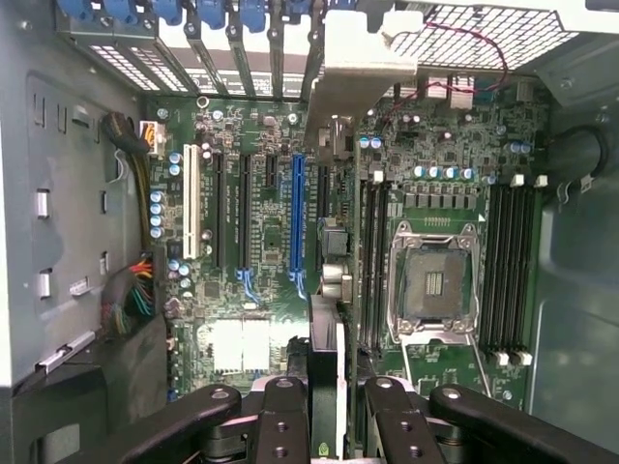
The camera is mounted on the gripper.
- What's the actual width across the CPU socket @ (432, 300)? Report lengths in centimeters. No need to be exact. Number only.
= 7
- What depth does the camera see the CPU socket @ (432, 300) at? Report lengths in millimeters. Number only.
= 318
